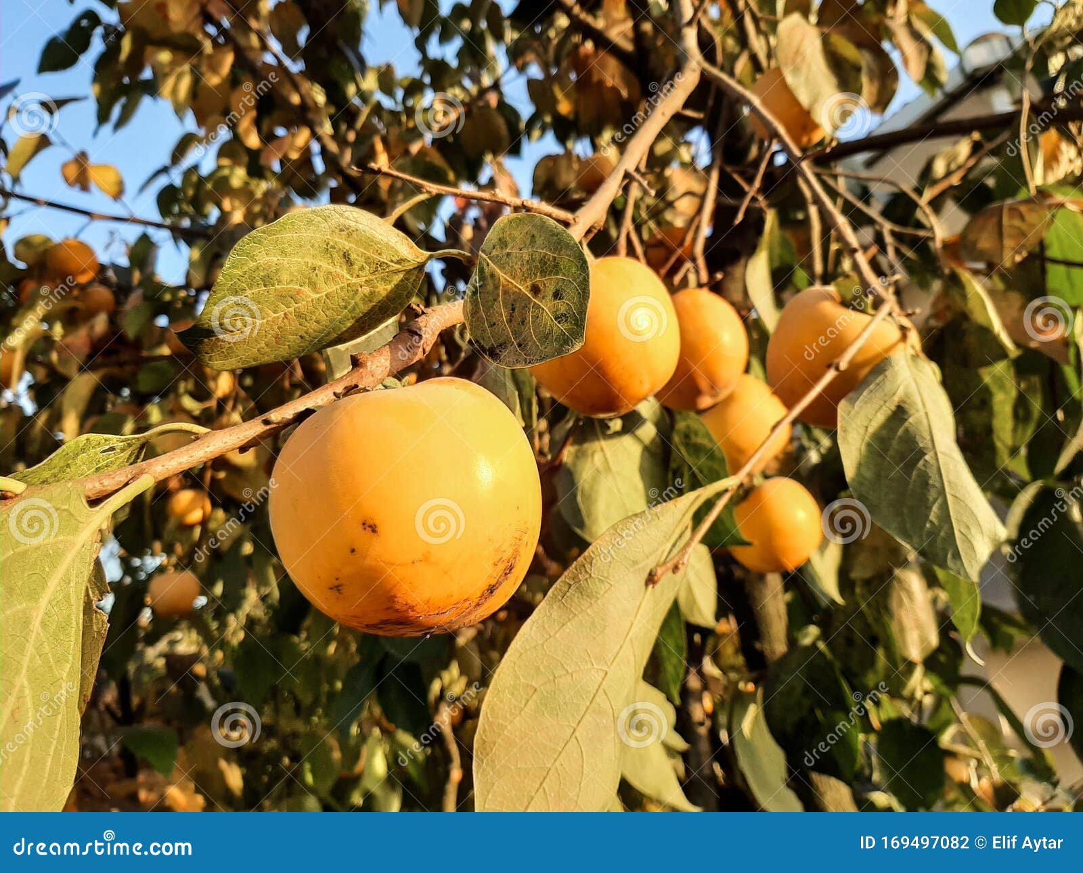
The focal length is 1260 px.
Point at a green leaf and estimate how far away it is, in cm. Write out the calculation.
Position in the image: (579, 673)
Opposite edges: (512, 809), (678, 497)
Size in the image = √((678 - 512)² + (809 - 497)²) = 353 px
Physical size ≈ 9.9 cm
Depth = focal length × physical size / size in the image = 1260 × 9.9 / 353 = 35.3 cm
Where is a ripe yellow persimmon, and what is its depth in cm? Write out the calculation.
Position in the image: (407, 508)
Opposite edges: (275, 543), (537, 474)
Size in the image = √((537 - 275)² + (543 - 474)²) = 271 px
Physical size ≈ 6.9 cm
Depth = focal length × physical size / size in the image = 1260 × 6.9 / 271 = 32.1 cm
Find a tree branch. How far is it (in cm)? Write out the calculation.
Position in the image: (290, 411)
Opposite edges: (89, 499), (459, 319)
Size in the image = √((459 - 89)² + (499 - 319)²) = 411 px
Physical size ≈ 10.3 cm
Depth = focal length × physical size / size in the image = 1260 × 10.3 / 411 = 31.6 cm
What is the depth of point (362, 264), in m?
0.33
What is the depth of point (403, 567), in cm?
32.2
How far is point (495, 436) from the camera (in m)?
0.33
